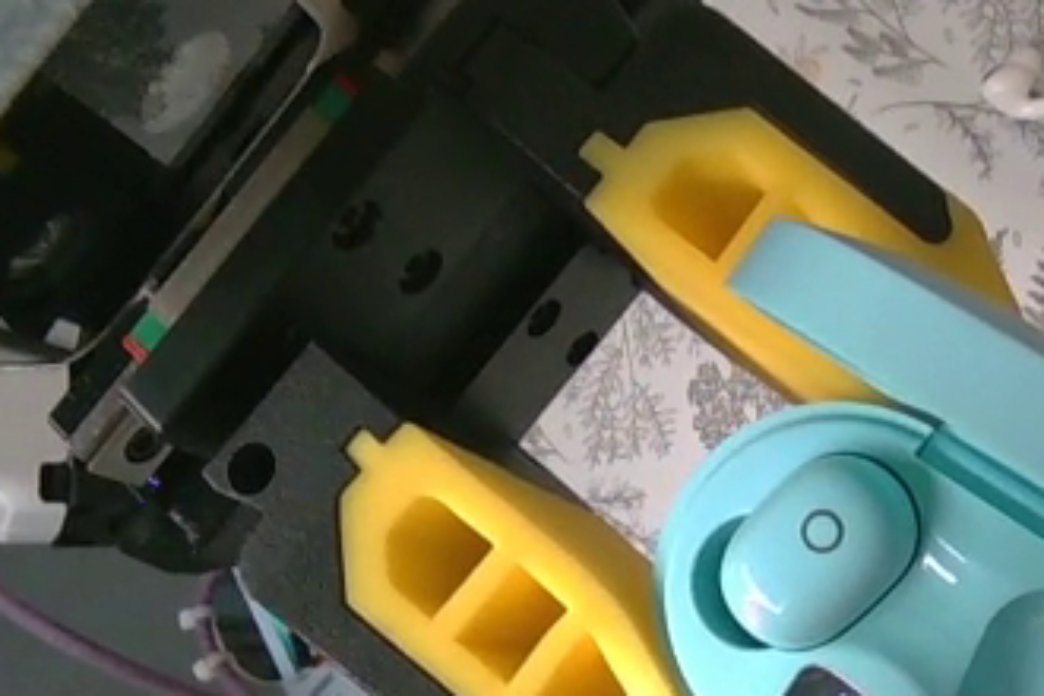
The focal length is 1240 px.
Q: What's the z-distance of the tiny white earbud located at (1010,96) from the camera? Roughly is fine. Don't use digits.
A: sixteen inches
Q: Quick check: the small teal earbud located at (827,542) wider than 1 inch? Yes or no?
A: no
